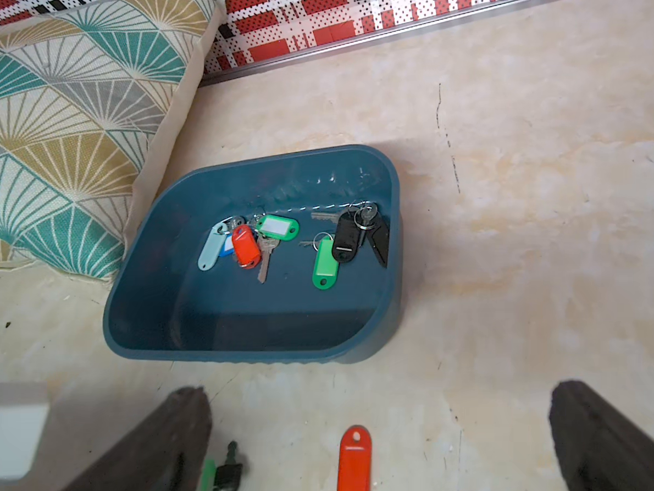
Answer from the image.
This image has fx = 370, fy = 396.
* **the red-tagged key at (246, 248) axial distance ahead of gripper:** 9.7 inches
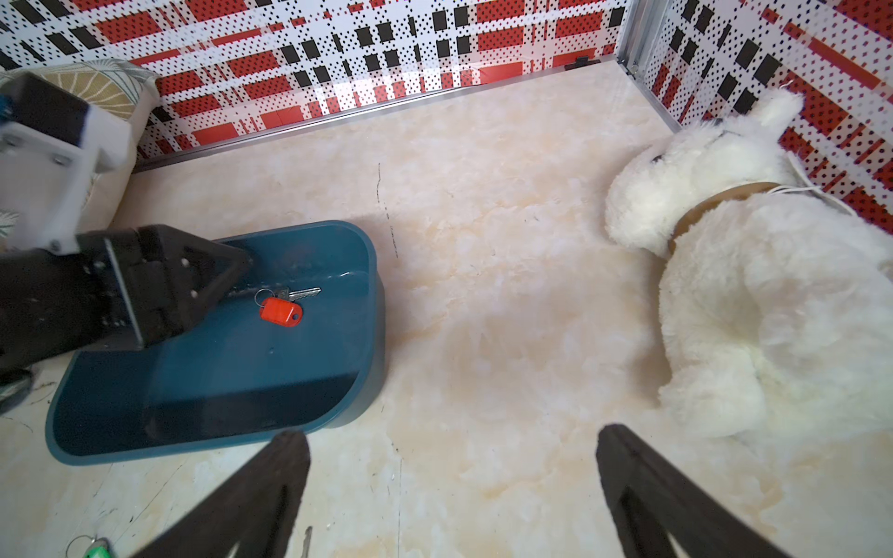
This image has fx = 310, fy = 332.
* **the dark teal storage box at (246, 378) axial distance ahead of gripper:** 6.1 inches
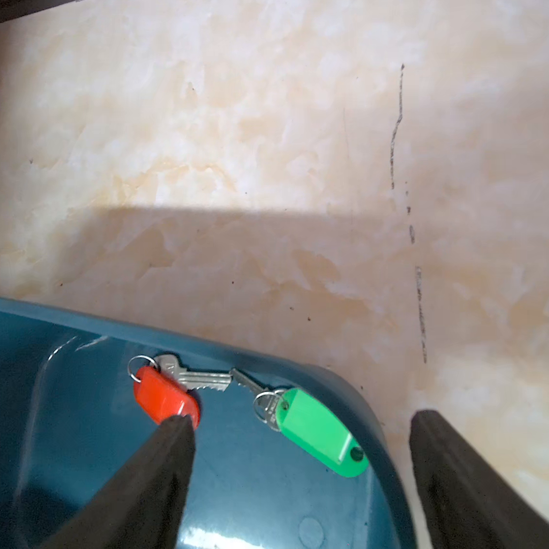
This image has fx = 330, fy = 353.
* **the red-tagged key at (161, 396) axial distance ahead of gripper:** 2.7 inches
